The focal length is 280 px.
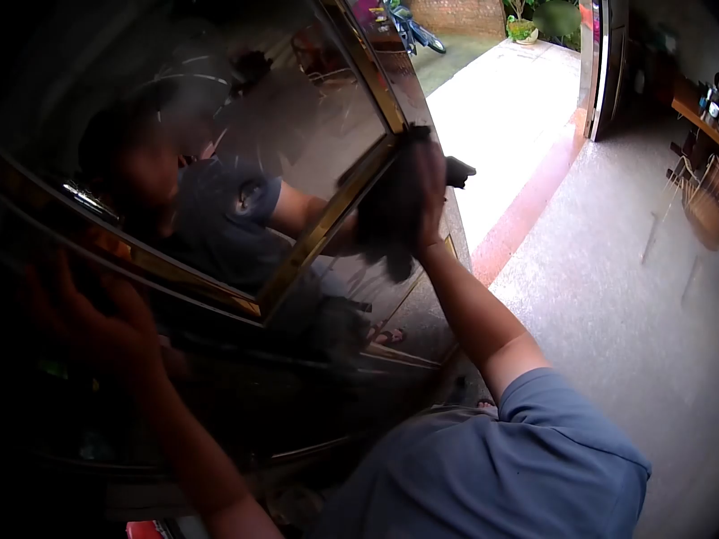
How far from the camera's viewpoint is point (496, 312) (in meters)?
0.360

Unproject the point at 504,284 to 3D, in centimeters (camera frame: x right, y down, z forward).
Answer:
(76.3, 7.9, 132.7)

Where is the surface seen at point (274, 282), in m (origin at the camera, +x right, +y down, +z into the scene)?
(-0.103, 0.015, 0.325)

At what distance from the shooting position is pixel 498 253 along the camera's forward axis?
4.531 ft

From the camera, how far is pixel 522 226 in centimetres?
133.1

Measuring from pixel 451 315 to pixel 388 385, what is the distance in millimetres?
784

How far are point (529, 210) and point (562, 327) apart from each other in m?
0.675

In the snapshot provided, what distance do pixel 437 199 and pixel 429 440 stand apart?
33.0 centimetres

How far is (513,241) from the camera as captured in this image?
4.425 ft

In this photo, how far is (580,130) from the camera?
124.6 cm

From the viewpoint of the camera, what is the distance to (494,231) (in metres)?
1.421

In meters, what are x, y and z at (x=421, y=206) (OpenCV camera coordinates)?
(0.084, -0.087, 0.370)

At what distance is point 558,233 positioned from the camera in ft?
3.936

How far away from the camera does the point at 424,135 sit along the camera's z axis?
346 mm

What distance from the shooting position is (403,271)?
1.336ft
